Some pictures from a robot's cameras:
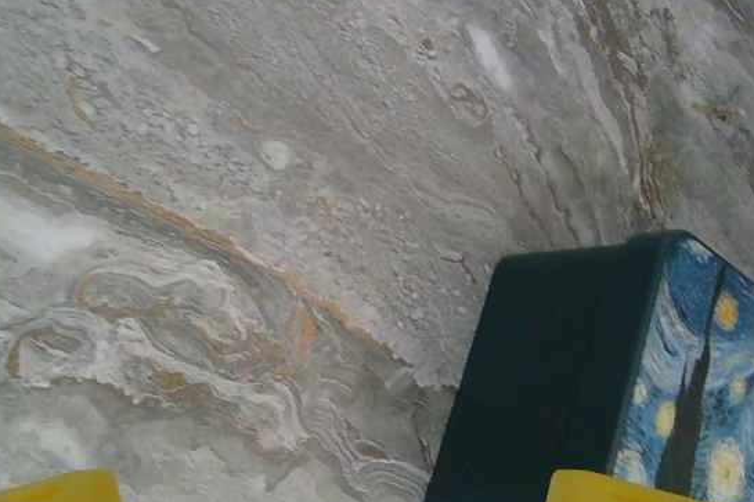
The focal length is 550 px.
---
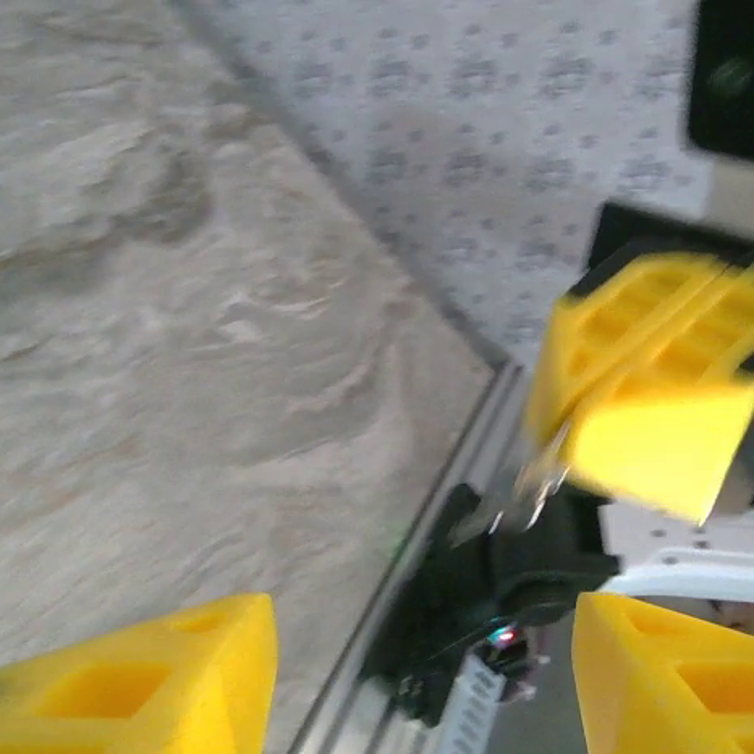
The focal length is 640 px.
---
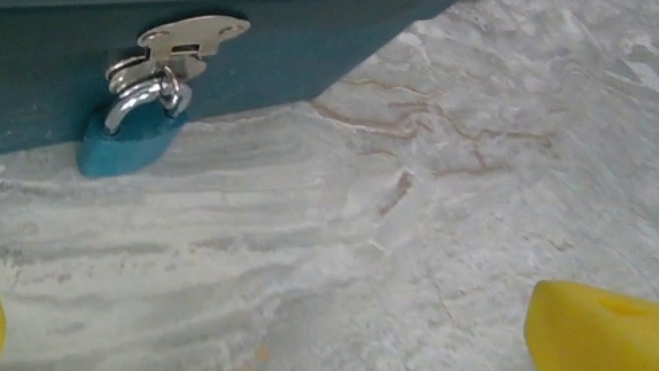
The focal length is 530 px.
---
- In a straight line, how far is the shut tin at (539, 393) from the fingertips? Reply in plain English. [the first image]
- It measures 12.0 centimetres.
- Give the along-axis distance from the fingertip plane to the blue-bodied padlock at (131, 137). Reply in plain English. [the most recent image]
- Close to 4.4 centimetres.
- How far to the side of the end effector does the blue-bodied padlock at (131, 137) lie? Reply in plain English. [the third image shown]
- 3.2 centimetres left.
